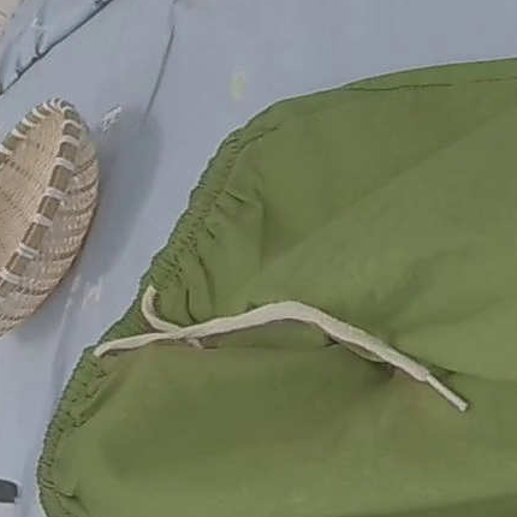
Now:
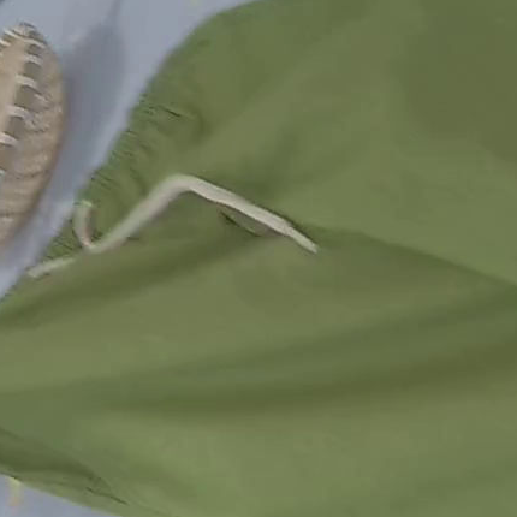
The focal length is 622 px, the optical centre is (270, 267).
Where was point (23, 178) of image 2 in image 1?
[54, 258]
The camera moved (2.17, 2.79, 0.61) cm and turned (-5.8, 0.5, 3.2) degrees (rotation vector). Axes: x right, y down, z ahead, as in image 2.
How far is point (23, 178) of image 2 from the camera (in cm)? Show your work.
Same point in image 1: (54, 258)
Lens distortion: too large to triangulate
Estimated depth ≈ 53.6 cm
